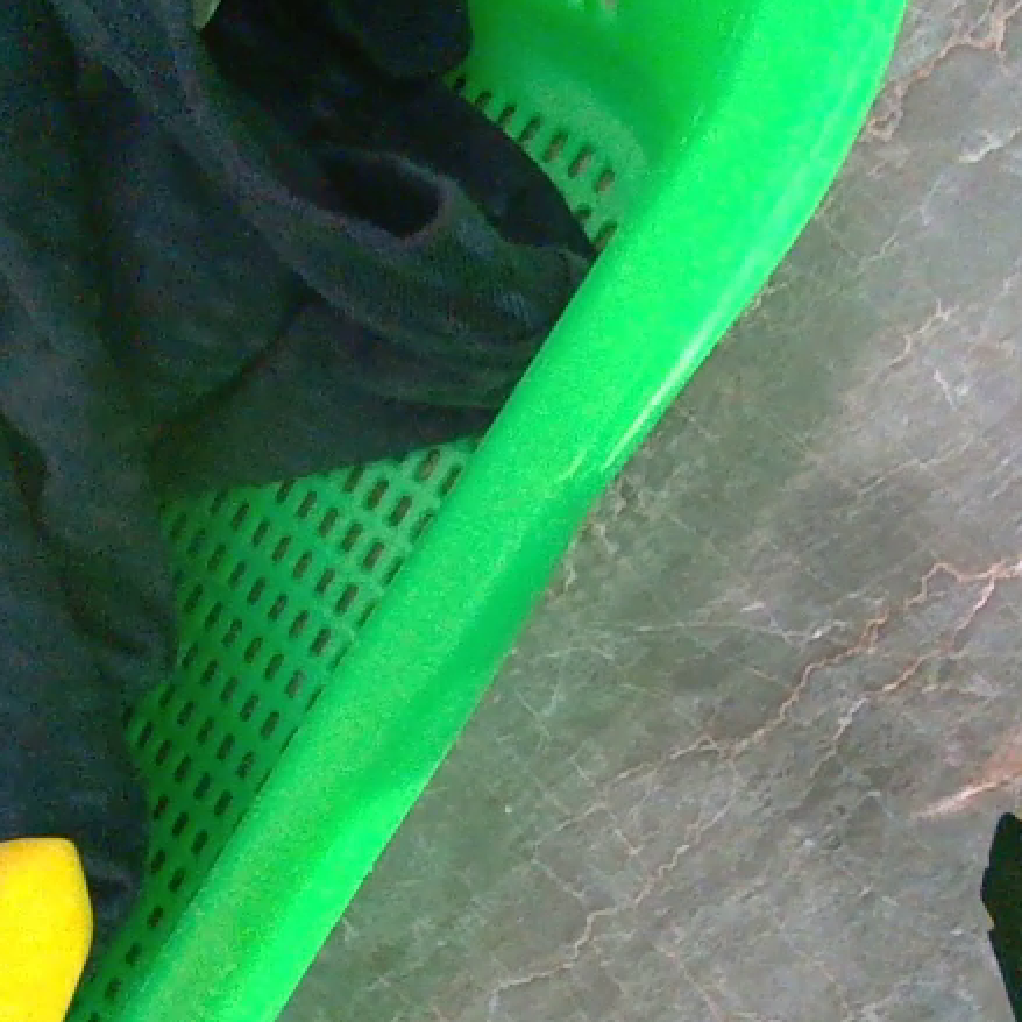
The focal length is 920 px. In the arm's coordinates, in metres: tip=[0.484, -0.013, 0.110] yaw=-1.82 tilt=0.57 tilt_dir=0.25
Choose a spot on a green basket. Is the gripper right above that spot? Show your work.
Green basket: pixel (578, 448)
Going straight down, the gripper lands at: (674, 708)
Error right in the picture: about 0.005 m, ignoring height (the point only appears left of the landing spot because of the viewpoint)
Error up in the picture: about 0.041 m
Picture right, in the arm's axes = (cos(yaw), sin(yaw)) = (cos(-1.82), sin(-1.82)) = (-0.247, -0.969)
Picture up, in the arm's axes = (-sin(yaw), cos(yaw)) = (0.969, -0.247)
Move = error right * picture right + error up * picture up = 0.005 * (-0.247, -0.969) + 0.041 * (0.969, -0.247) = (0.038, -0.015) m
Target = tip + move = (0.484, -0.013) + (0.038, -0.015) = (0.522, -0.028) m
Length of the move = sqrt(0.038^2 + (-0.015)^2) = 0.041 m
Lined up (within 0.02 m)? 0.041 >= 0.02, so no
